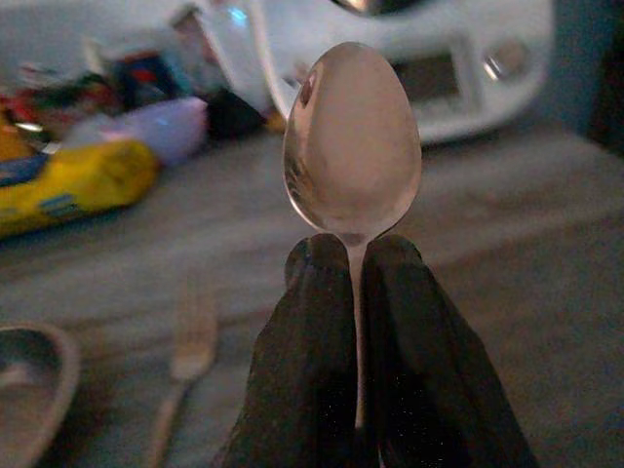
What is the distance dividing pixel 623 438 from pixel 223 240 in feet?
0.836

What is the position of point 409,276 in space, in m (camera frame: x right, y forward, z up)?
(0.019, 0.074, -0.009)

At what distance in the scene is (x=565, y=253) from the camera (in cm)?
21.7

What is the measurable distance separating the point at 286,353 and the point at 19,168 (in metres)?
0.450

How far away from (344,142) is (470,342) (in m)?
0.069

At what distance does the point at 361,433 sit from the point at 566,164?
0.308 metres

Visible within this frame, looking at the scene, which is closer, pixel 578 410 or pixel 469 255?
pixel 578 410

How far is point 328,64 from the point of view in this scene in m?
0.118

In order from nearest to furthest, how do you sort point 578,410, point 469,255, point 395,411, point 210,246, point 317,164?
1. point 395,411
2. point 317,164
3. point 578,410
4. point 469,255
5. point 210,246

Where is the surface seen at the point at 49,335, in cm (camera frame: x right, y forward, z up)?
(-13.4, 20.3, -5.6)

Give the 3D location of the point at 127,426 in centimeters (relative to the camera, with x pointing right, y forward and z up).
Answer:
(-8.2, 17.8, -9.0)

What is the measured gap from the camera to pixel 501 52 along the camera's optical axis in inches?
13.78

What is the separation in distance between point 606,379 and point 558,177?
0.178m

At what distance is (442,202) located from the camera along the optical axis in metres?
0.292

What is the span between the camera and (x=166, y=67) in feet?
1.908

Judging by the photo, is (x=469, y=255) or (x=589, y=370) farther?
(x=469, y=255)

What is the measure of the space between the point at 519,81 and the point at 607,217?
16.3 cm

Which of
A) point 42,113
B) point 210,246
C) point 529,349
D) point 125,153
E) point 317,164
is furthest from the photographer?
point 42,113

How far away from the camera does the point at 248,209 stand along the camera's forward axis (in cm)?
35.0

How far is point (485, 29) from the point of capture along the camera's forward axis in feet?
1.171

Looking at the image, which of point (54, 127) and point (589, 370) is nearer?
point (589, 370)

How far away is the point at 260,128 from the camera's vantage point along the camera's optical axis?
0.548 metres

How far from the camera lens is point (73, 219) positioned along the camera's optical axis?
39.2 cm
